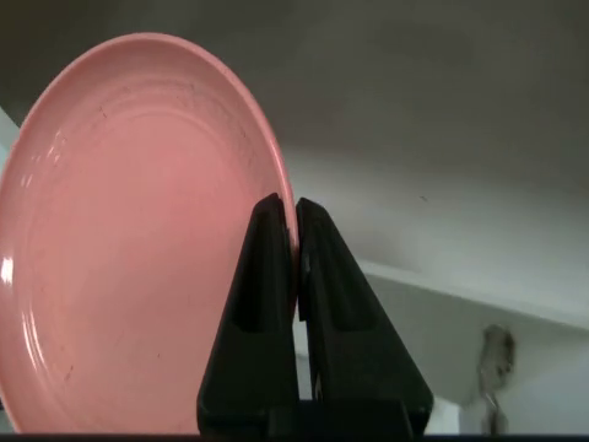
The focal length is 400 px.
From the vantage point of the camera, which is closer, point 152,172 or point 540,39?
point 152,172

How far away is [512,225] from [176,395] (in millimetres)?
235

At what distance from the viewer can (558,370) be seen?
0.978 feet

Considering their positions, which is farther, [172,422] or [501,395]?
[501,395]

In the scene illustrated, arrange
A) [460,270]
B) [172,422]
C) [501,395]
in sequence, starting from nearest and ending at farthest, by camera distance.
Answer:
[172,422] → [460,270] → [501,395]

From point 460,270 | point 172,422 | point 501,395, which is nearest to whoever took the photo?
point 172,422

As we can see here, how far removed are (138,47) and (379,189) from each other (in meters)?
0.19

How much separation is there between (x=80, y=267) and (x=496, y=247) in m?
0.25

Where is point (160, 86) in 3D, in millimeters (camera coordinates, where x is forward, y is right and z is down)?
(168, -58, -58)

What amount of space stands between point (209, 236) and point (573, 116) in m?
0.29

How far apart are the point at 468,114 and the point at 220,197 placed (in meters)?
0.24

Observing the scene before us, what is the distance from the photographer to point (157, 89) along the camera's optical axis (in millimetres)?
169

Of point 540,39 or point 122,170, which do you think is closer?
point 122,170

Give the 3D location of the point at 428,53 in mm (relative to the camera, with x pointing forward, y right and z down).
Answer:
(349, 113, -143)

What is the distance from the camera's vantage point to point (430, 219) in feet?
0.93

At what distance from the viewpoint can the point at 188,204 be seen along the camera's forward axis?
16.4cm

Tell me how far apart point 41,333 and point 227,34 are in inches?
12.57

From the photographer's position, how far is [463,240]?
0.897 ft

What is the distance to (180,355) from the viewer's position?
16.0 cm

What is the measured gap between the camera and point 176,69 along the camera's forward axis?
160 mm

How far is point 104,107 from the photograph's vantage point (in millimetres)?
185

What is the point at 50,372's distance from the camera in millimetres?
184

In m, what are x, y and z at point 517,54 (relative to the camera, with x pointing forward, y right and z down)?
(0.340, 0.181, -0.136)
